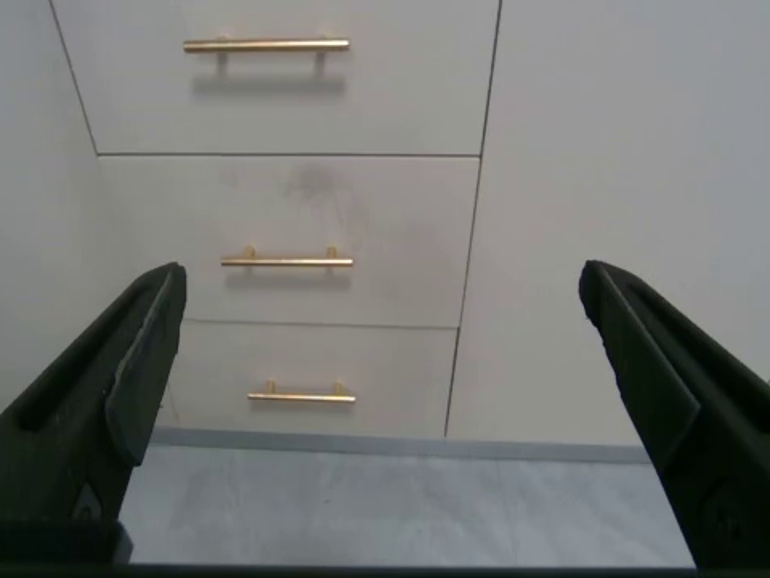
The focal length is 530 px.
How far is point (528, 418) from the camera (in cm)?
78.4
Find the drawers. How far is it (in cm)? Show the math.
Location: (294, 209)
Edges: (139, 239), (464, 244)
Size in the image = sqrt((464 - 139)^2 + (244 - 239)^2) = 325 px
Actual size ≈ 38.2 cm
Distance from the camera = focal length * actual size / size in the image = 530 * 38.2 / 325 = 62.3 cm
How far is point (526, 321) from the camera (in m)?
0.666
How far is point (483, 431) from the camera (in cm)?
81.1
